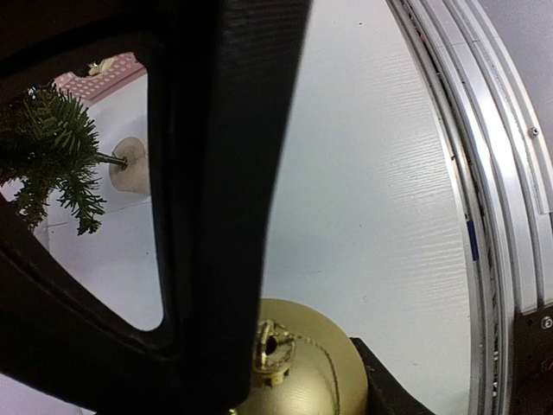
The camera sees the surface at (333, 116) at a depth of 0.313 m.
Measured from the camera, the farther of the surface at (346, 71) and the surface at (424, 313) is the surface at (346, 71).
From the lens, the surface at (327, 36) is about 0.323 m away.
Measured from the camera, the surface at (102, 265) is 0.427 m away.
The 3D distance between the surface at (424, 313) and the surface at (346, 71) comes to 0.280 m.
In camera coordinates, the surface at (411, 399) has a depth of 0.056 m.
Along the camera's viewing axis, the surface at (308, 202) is 0.314 m out.
